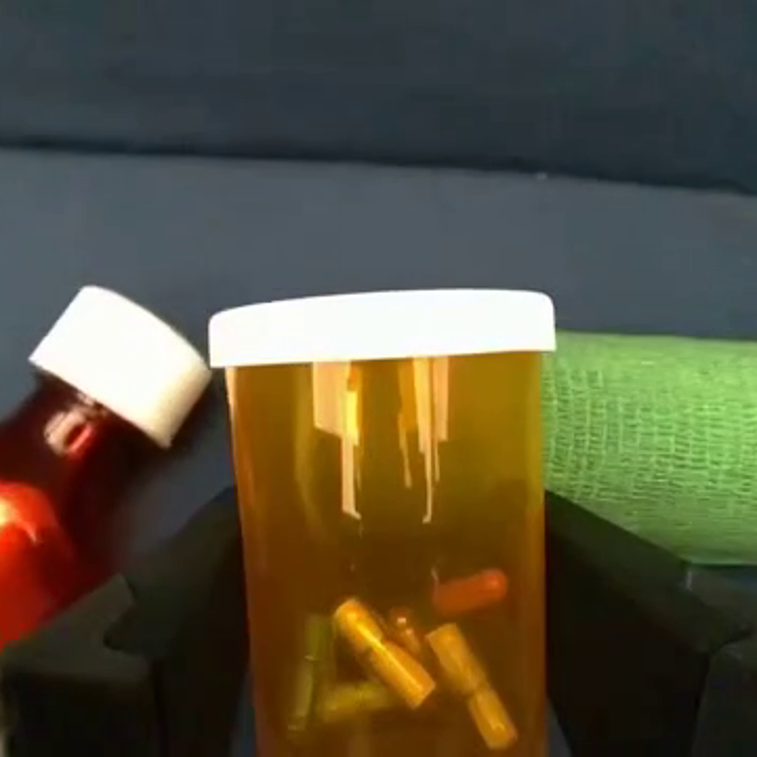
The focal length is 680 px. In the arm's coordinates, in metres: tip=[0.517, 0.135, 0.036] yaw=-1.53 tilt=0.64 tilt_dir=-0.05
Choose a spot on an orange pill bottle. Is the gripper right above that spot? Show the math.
Orange pill bottle: at (385, 528)
Spot straight below the gripper: (373, 504)
Error right in the picture ~ -0.003 m
Error up in the picture ~ -0.007 m
Picture right, in the arm's axes = (cos(yaw), sin(yaw)) = (cos(-1.53), sin(-1.53)) = (0.041, -0.999)
Picture up, in the arm's axes = (-sin(yaw), cos(yaw)) = (0.999, 0.041)
Move = error right * picture right + error up * picture up = -0.003 * (0.041, -0.999) + (-0.007) * (0.999, 0.041) = (-0.007, 0.003) m
Target = tip + move = (0.517, 0.135) + (-0.007, 0.003) = (0.510, 0.138) m
Length of the move = sqrt((-0.007)**2 + 0.003**2) = 0.008 m
Lined up (within 0.02 m)? 0.008 < 0.02, so yes
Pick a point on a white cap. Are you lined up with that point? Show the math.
White cap: at (379, 326)
Spot straight below the gripper: (373, 504)
Error right in the picture ~ -0.004 m
Error up in the picture ~ 0.015 m
Picture right, in the arm's axes = (cos(yaw), sin(yaw)) = (cos(-1.53), sin(-1.53)) = (0.041, -0.999)
Picture up, in the arm's axes = (-sin(yaw), cos(yaw)) = (0.999, 0.041)
Move = error right * picture right + error up * picture up = -0.004 * (0.041, -0.999) + 0.015 * (0.999, 0.041) = (0.015, 0.005) m
Target = tip + move = (0.517, 0.135) + (0.015, 0.005) = (0.532, 0.140) m
Length of the move = sqrt(0.015**2 + 0.005**2) = 0.016 m
Lined up (within 0.02 m)? 0.016 < 0.02, so yes
